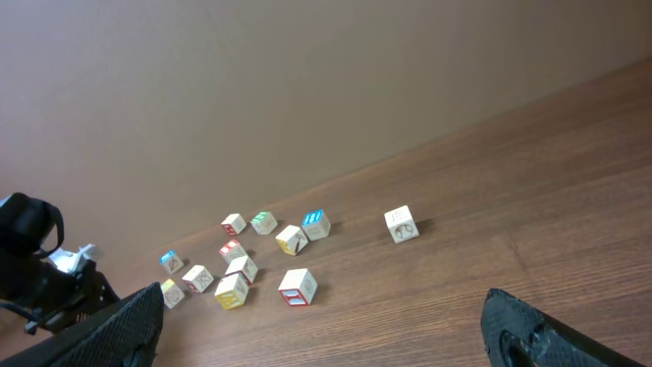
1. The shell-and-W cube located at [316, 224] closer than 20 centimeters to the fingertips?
No.
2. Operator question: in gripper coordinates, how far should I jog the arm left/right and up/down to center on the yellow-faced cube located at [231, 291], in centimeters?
Left 11.9 centimeters / down 23.1 centimeters.
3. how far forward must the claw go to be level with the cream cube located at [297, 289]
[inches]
~8.3 inches.
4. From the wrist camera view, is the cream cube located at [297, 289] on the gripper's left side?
Yes.
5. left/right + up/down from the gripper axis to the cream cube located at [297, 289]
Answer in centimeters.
Left 2.9 centimeters / down 18.7 centimeters.
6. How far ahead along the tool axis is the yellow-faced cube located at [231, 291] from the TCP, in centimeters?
~25.5 centimeters.
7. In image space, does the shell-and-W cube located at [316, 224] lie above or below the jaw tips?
Above.
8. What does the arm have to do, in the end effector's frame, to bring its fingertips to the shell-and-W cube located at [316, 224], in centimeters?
Left 1.2 centimeters / down 18.0 centimeters / forward 33.4 centimeters.
